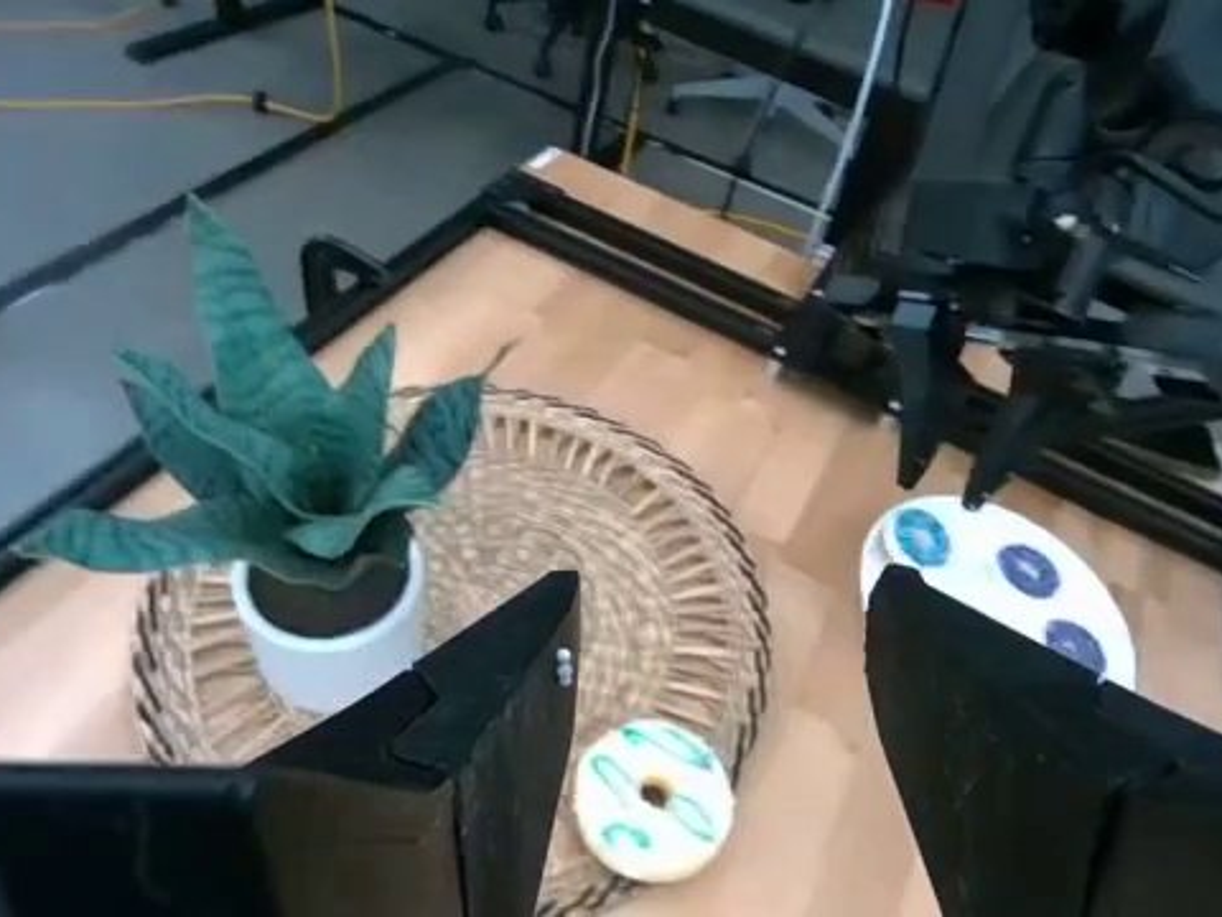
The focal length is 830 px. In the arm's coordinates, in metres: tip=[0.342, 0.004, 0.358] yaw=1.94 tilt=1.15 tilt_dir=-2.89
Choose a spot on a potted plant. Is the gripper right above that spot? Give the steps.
Potted plant: pixel (301, 510)
Going straight down, the gripper lands: below the image
Offset right in the image ≈ -0.106 m
Offset up in the image ≈ 0.175 m
Image right, in the arm's axes = (cos(yaw), sin(yaw)) = (cos(1.94), sin(1.94)) = (-0.361, 0.933)
Image up, in the arm's axes = (-sin(yaw), cos(yaw)) = (-0.933, -0.361)
Move = offset right · image right + offset up · image up = -0.106 · (-0.361, 0.933) + 0.175 · (-0.933, -0.361) = (-0.125, -0.162) m
New position = tip + move = (0.342, 0.004) + (-0.125, -0.162) = (0.217, -0.158) m
Length of the move = √((-0.125)² + (-0.162)²) = 0.205 m
Lined up (within 0.02 m)? 0.205 ≥ 0.02, so no
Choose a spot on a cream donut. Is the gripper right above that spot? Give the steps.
Cream donut: pixel (650, 796)
Going straight down, the gripper lands: below the image
Offset right in the image ≈ 0.081 m
Offset up in the image ≈ 0.120 m
Image right, in the arm's axes = (cos(yaw), sin(yaw)) = (cos(1.94), sin(1.94)) = (-0.361, 0.933)
Image up, in the arm's axes = (-sin(yaw), cos(yaw)) = (-0.933, -0.361)
Move = offset right · image right + offset up · image up = 0.081 · (-0.361, 0.933) + 0.120 · (-0.933, -0.361) = (-0.141, 0.032) m
New position = tip + move = (0.342, 0.004) + (-0.141, 0.032) = (0.201, 0.036) m
Length of the move = √((-0.141)² + 0.032²) = 0.145 m
Lined up (within 0.02 m)? 0.145 ≥ 0.02, so no
